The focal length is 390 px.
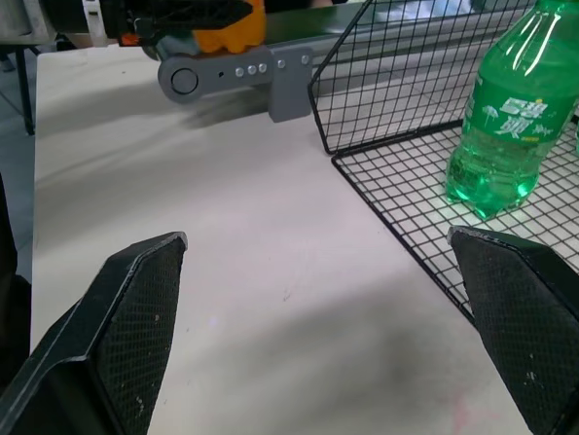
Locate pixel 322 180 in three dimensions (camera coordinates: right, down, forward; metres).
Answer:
(0.026, -0.030, 0.307)

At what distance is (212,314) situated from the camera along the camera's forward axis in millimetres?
218

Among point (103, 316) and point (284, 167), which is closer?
point (103, 316)

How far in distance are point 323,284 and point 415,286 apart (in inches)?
2.24

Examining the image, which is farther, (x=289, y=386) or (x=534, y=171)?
(x=534, y=171)

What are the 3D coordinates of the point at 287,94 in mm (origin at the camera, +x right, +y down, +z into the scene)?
(-2, -112, 351)

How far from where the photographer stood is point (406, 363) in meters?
0.201

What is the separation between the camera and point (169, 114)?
14.68 inches

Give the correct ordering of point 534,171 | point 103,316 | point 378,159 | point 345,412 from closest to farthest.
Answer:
point 103,316 < point 345,412 < point 534,171 < point 378,159

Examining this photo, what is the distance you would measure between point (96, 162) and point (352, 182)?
0.695 ft

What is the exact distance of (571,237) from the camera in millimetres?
271

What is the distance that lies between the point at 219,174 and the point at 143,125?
10.9 centimetres

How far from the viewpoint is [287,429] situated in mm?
175

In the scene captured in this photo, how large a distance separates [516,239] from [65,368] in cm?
8.6

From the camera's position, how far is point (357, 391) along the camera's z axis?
189 millimetres

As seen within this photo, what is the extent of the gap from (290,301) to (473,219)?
0.507 feet

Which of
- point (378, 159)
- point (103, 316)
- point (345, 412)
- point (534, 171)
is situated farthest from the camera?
point (378, 159)

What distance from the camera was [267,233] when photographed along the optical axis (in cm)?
26.4

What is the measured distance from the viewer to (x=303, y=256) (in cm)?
25.1

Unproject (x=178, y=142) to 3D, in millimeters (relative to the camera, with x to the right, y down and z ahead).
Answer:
(-98, -67, 340)

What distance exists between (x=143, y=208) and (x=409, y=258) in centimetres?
19.0

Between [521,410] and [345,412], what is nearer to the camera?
[521,410]

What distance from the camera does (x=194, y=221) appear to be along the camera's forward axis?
0.271 meters
